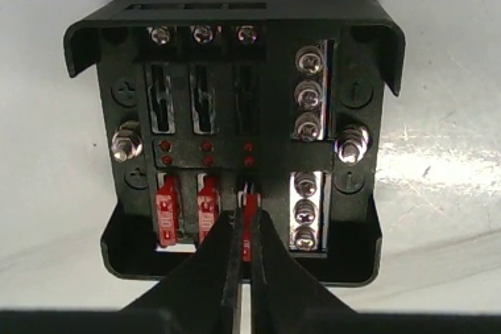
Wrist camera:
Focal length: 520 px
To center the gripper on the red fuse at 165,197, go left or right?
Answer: left
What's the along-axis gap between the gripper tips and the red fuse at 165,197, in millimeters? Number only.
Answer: 11
